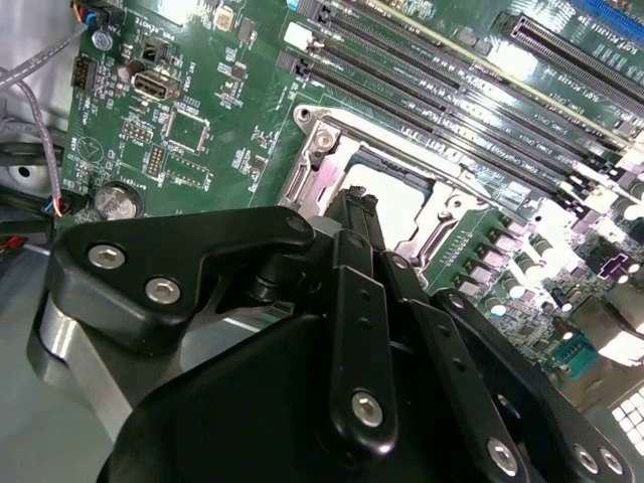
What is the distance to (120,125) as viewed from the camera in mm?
180

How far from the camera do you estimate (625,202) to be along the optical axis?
18.8cm

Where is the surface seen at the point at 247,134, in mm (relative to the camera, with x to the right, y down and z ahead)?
(-34, -48, 180)

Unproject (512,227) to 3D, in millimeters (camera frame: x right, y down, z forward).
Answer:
(93, -6, 192)

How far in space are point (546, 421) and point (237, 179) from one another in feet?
0.51

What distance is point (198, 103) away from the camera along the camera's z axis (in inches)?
6.86

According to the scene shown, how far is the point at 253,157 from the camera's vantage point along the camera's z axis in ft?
0.61

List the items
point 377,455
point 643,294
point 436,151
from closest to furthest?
point 377,455, point 436,151, point 643,294

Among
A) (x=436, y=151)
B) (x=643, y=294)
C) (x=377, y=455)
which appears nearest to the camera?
(x=377, y=455)

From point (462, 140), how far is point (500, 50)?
3.8cm

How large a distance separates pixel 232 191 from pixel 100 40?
0.269 ft

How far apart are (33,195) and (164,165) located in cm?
9.0

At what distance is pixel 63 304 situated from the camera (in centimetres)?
7.0

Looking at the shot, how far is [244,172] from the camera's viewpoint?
0.19 meters

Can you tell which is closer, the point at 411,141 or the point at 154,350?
the point at 154,350

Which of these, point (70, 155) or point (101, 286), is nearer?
point (101, 286)

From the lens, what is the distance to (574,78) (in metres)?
0.16

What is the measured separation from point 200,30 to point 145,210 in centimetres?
9.1

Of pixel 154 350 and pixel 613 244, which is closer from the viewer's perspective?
pixel 154 350

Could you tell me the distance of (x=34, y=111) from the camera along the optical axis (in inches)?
6.17

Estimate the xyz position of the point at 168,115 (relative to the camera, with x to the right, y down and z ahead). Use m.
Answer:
(-0.068, -0.056, 0.177)

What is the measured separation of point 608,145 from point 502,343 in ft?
0.38

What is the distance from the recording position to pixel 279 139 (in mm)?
181
